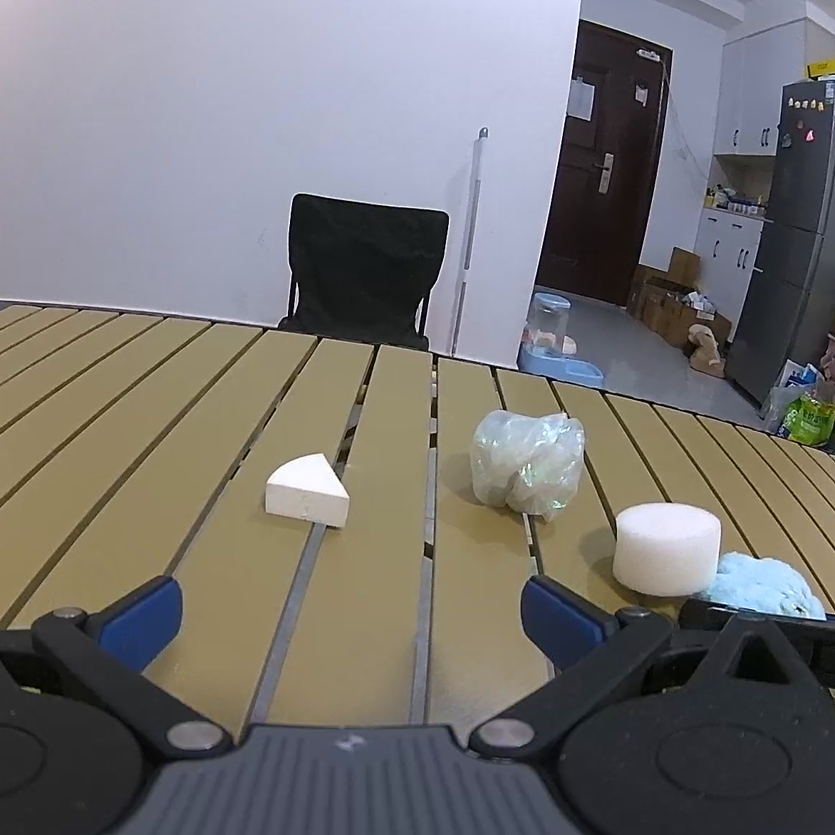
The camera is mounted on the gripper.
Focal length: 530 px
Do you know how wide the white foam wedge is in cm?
about 4.2cm

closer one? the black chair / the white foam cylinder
the white foam cylinder

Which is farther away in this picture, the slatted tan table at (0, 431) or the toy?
the slatted tan table

